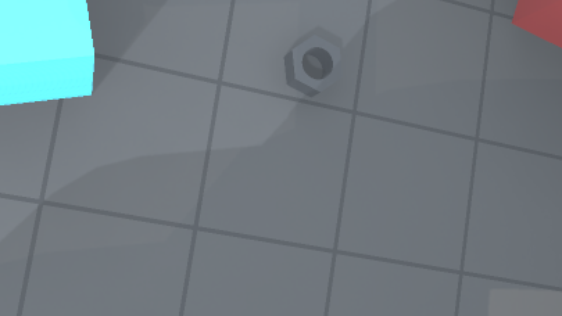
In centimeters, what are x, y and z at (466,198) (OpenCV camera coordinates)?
(3.8, 0.9, 12.9)

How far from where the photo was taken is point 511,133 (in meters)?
0.13

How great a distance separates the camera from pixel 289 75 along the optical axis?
117 millimetres

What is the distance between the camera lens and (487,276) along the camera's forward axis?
0.13m

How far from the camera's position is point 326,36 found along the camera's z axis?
123 millimetres

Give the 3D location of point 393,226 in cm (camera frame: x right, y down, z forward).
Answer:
(2.2, 1.4, 12.3)

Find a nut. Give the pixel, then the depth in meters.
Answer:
(325,60), 0.120 meters

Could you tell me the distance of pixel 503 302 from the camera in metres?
0.13

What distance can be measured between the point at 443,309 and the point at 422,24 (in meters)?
0.06

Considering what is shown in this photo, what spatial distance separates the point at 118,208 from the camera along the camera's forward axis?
0.11 m

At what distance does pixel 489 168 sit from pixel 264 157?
0.05 m

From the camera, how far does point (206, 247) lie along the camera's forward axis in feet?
0.36

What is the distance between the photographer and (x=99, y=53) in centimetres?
10.8
